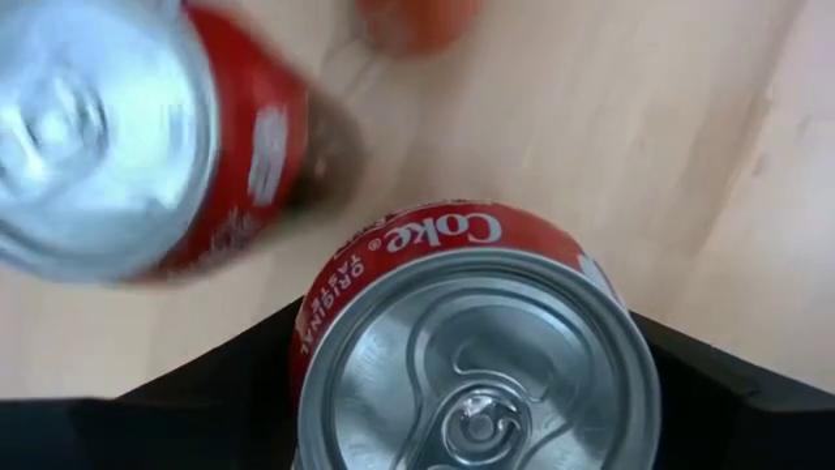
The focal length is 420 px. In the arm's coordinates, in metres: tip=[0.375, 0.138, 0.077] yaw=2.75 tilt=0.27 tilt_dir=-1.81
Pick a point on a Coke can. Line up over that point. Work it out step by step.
Coke can: pixel (472, 342)
Going straight down, the gripper lands at: (454, 309)
Error right in the image ≈ 0.000 m
Error up in the image ≈ 0.005 m (measured in the arm's xy plane; from this camera angle, the point appears below the landing spot)
Image right, in the arm's axes = (cos(yaw), sin(yaw)) = (cos(2.75), sin(2.75)) = (-0.924, 0.382)
Image up, in the arm's axes = (-sin(yaw), cos(yaw)) = (-0.382, -0.924)
Move = error right · image right + error up · image up = 0.000 · (-0.924, 0.382) + 0.005 · (-0.382, -0.924) = (-0.002, -0.005) m
Goal = tip + move = (0.375, 0.138) + (-0.002, -0.005) = (0.373, 0.133) m
Length of the move = √((-0.002)² + (-0.005)²) = 0.005 m
Lined up before the move (within 0.02 m)? 0.005 < 0.02, so yes
